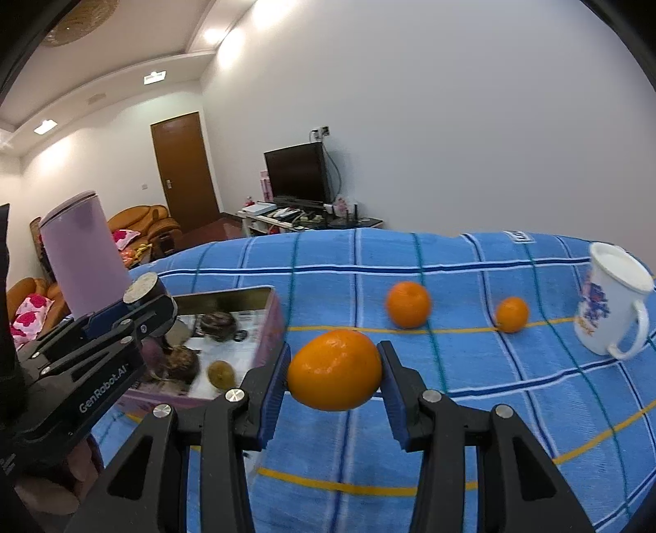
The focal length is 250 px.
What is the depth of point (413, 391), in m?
0.076
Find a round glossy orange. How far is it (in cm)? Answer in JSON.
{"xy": [334, 371], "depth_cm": 9.1}
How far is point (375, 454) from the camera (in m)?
0.141
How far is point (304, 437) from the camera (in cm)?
16.1
